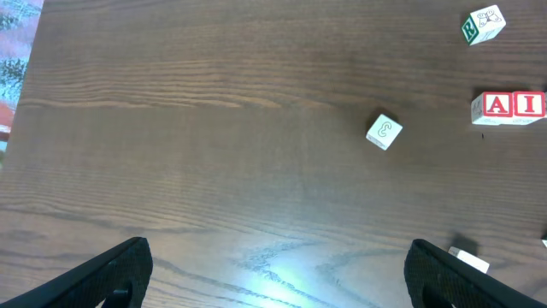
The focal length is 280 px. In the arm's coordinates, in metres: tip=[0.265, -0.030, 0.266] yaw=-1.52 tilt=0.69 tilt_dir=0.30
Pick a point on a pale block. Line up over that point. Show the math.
Pale block: pixel (492, 103)
Spot straight below the gripper: (316, 223)
Gap right in the image ≈ 0.205 m
Gap up in the image ≈ 0.137 m
Image right, in the arm's axes = (cos(yaw), sin(yaw)) = (cos(-1.52), sin(-1.52)) = (0.051, -0.999)
Image up, in the arm's axes = (-sin(yaw), cos(yaw)) = (0.999, 0.051)
Move = gap right · image right + gap up · image up = 0.205 · (0.051, -0.999) + 0.137 · (0.999, 0.051) = (0.147, -0.198) m
Goal = tip + move = (0.265, -0.030) + (0.147, -0.198) = (0.412, -0.228) m
Distance to move = √(0.147² + (-0.198)²) = 0.247 m
Already lined up (within 0.02 m)? 0.247 ≥ 0.02, so no
